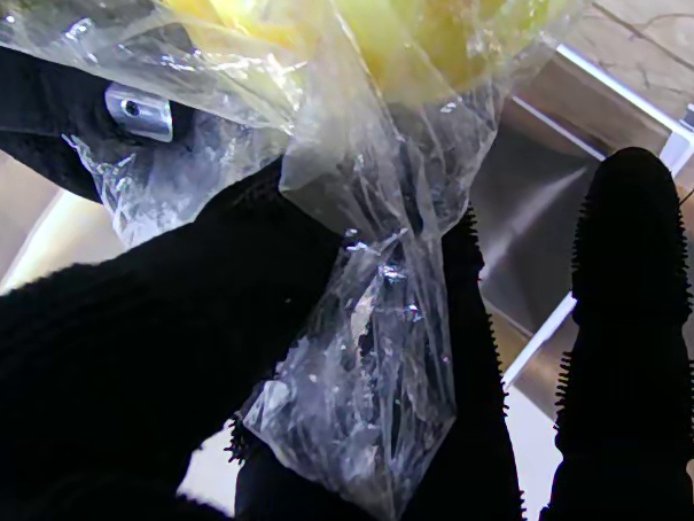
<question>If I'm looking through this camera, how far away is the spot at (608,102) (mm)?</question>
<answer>Approx. 409 millimetres</answer>
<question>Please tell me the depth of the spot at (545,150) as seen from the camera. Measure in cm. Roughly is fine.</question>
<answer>Approx. 57 centimetres</answer>
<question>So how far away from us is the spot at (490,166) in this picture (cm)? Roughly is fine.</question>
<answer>Approx. 60 centimetres</answer>
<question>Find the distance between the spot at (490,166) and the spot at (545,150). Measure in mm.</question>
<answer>Approx. 57 millimetres</answer>
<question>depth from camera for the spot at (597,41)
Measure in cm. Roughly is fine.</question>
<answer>Approx. 32 centimetres</answer>
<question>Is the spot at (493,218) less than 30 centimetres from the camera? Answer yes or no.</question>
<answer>No</answer>
